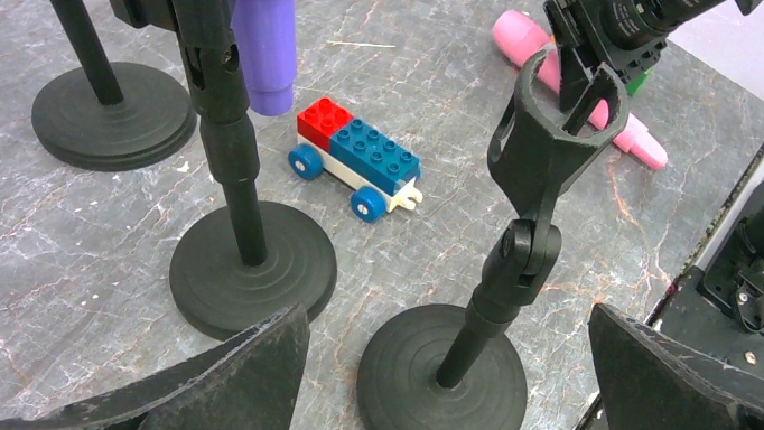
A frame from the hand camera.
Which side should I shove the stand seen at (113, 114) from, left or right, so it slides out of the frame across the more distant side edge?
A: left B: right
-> A
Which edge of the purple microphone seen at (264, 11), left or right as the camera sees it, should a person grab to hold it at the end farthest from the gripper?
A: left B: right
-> A
